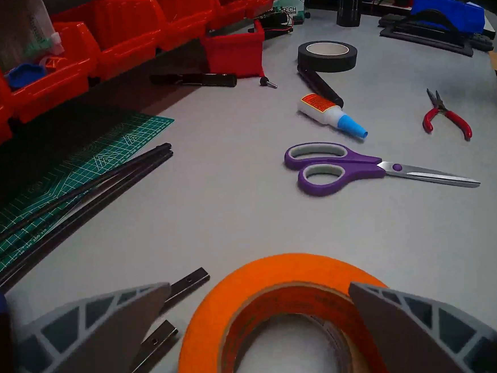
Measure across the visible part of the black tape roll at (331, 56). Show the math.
True span ≈ 10.5 cm
Edge pixels: (298, 54), (356, 58)
Span in pixels = √((356 - 298)² + (58 - 54)²) = 58 px
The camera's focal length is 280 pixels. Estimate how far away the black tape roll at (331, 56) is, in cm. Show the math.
Depth = focal length · true span / span in pixels = 280 · 10.5 / 58 = 50.7 cm
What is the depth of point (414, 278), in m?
0.206
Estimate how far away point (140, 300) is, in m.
0.089
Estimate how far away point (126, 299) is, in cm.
8.5
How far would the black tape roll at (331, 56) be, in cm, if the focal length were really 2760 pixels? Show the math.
Depth = focal length · true span / span in pixels = 2760 · 10.5 / 58 = 499.7 cm
